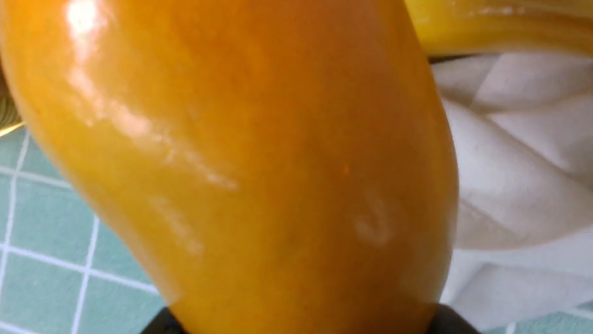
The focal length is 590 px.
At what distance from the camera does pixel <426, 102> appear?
~0.084 metres
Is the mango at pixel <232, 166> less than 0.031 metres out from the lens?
nope
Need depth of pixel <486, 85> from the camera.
~0.224 metres
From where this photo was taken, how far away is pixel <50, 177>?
~0.297 metres
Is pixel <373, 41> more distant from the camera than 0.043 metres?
yep
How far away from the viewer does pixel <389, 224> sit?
~0.084 metres
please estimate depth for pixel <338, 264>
~0.082 metres
